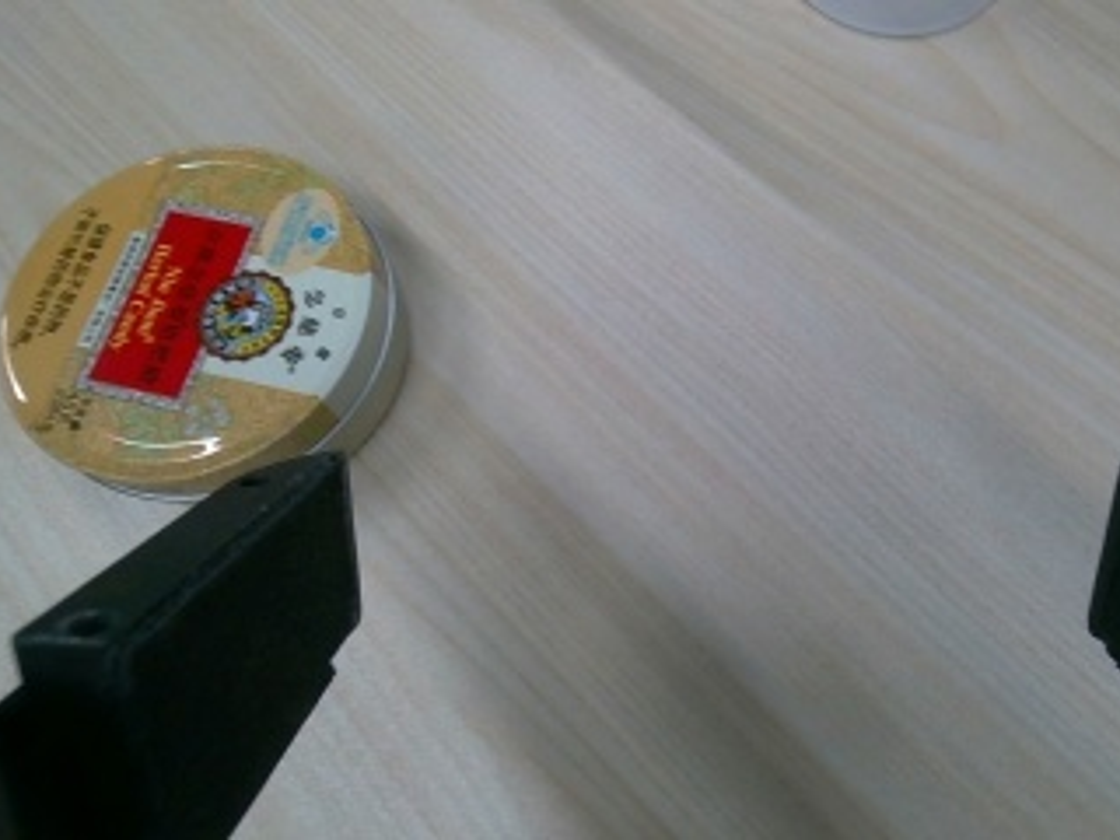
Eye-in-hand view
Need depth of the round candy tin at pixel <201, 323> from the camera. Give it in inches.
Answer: 5.5 in
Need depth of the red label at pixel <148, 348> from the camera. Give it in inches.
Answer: 5.4 in
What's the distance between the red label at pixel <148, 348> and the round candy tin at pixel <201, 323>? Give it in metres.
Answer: 0.010 m
